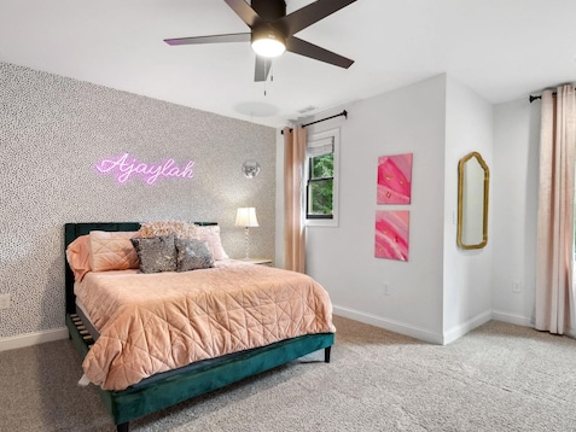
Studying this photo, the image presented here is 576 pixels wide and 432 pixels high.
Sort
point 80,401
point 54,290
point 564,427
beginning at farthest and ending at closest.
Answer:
point 54,290
point 80,401
point 564,427

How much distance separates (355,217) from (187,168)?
214 centimetres

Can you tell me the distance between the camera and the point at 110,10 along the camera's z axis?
2.40 meters

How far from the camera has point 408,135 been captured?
3.37 metres

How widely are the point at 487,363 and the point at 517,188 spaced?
2044 mm

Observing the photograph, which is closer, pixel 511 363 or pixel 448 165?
pixel 511 363

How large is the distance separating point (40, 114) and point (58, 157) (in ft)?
1.35

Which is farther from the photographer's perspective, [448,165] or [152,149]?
[152,149]

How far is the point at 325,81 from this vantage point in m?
3.40

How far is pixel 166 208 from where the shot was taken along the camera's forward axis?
4127mm

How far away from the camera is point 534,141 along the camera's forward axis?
136 inches

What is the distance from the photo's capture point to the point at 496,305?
3724 millimetres

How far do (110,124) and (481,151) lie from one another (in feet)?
13.2

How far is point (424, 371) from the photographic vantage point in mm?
2517

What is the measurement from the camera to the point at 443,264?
3073mm

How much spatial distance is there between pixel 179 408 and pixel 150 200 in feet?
8.15

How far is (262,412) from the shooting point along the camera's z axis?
207cm

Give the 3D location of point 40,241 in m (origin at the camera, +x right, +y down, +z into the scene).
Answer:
(-2.31, 0.25, 3.41)

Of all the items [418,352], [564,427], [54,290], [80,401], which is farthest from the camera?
[54,290]

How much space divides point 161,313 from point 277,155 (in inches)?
137

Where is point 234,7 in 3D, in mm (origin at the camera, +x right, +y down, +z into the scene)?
(-276, -1121, 1874)

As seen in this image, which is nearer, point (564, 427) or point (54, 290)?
point (564, 427)

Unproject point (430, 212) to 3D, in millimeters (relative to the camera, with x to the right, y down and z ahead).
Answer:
(1409, -29, 3190)
